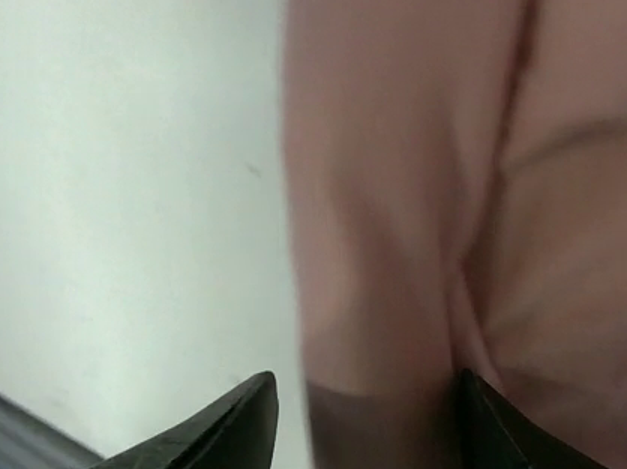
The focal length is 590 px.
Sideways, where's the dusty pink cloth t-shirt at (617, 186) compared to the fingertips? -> 50 millimetres to the right
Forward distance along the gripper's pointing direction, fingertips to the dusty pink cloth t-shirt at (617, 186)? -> 12 millimetres
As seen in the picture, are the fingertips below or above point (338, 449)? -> above
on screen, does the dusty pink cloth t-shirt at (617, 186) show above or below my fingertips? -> above
